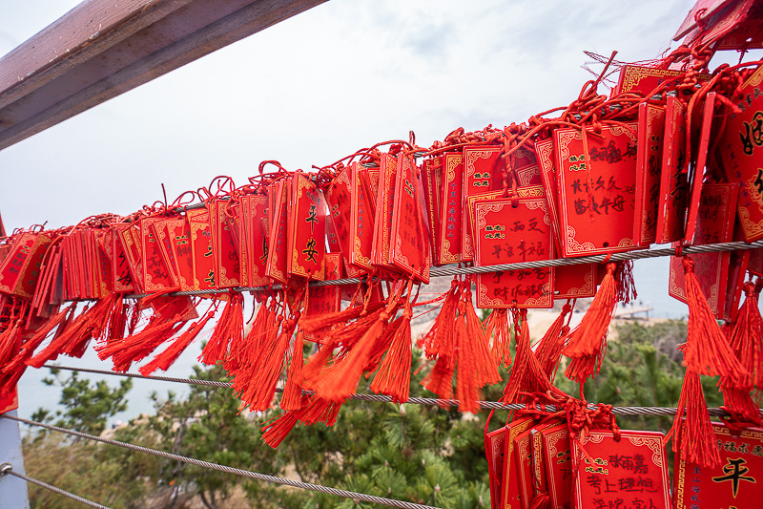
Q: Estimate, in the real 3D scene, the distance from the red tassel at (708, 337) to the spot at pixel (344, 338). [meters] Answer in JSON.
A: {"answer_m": 0.288}
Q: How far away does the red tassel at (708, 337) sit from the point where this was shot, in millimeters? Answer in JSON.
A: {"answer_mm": 332}
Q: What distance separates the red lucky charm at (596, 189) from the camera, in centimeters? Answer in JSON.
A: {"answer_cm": 38.8}
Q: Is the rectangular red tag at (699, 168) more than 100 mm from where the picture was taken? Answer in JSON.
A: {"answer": true}
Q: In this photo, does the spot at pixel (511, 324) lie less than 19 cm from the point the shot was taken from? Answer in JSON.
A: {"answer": false}
